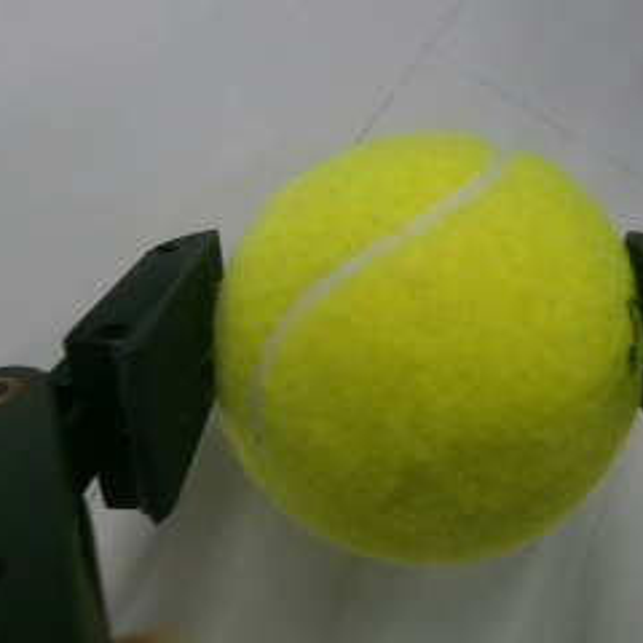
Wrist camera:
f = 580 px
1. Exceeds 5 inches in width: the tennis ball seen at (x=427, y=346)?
No.
